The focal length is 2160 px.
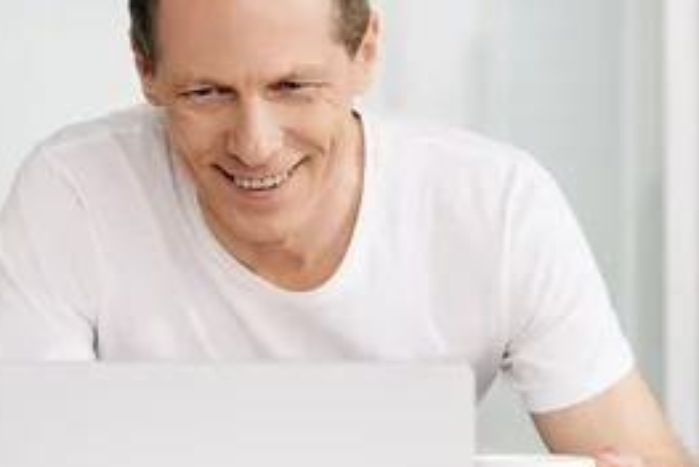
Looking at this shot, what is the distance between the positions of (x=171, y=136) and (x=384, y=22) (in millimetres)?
1296

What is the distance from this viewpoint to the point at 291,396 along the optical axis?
1.21m

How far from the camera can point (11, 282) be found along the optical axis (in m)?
1.92

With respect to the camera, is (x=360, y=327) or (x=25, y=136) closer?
(x=360, y=327)

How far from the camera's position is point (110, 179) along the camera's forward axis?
78.7 inches

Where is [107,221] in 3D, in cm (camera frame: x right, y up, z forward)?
(-22, 1, 199)

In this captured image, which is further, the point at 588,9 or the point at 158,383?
the point at 588,9

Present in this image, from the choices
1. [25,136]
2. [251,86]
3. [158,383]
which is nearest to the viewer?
[158,383]

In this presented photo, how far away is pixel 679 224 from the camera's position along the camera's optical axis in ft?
10.3

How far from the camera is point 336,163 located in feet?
6.47

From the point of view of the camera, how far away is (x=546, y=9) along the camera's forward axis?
10.4ft

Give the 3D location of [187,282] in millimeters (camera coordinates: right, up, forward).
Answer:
(-151, -46, 2007)

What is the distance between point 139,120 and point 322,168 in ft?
0.86

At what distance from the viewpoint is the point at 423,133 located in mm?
2066

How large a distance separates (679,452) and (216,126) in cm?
53

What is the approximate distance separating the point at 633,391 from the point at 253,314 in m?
0.36

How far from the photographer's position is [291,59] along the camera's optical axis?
173 cm

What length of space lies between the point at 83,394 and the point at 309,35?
590 mm

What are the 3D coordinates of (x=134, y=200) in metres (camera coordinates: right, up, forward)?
(-0.20, 0.03, 2.00)

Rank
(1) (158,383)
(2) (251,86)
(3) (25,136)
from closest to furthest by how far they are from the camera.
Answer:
(1) (158,383)
(2) (251,86)
(3) (25,136)

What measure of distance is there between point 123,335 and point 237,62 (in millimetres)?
385

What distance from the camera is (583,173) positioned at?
317 cm

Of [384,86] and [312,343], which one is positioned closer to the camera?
[312,343]
